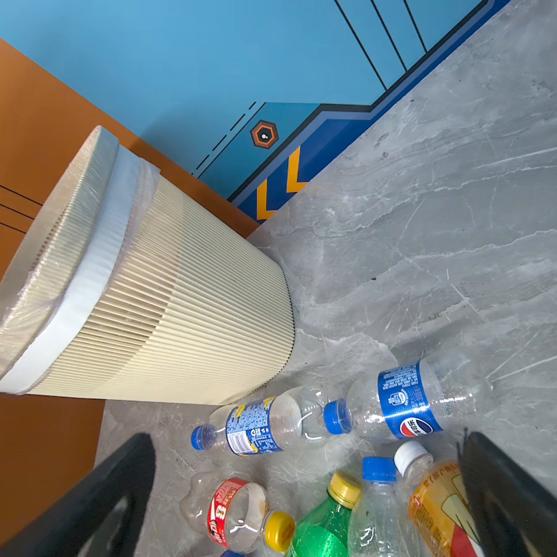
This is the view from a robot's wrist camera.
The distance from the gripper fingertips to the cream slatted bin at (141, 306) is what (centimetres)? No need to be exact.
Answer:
roughly 25cm
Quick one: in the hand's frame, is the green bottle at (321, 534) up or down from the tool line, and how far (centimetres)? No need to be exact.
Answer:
down 23cm
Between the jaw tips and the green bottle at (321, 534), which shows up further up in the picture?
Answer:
the jaw tips
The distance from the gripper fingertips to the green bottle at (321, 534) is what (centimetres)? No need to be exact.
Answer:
roughly 25cm
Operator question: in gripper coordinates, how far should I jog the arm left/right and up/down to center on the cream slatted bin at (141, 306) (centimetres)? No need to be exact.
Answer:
left 15cm / down 7cm
